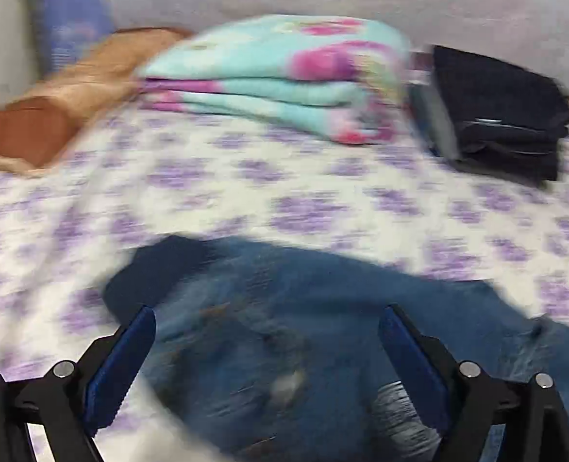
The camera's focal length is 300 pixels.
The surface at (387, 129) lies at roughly 14.5 inches from the camera.
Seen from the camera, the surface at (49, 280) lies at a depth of 8.2 inches.
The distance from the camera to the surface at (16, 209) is 10.7 inches.
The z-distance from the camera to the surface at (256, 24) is 21.0 inches.
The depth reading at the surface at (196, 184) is 12.5 inches.
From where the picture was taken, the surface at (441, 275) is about 9.9 inches away.
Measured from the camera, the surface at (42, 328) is 6.9 inches away.
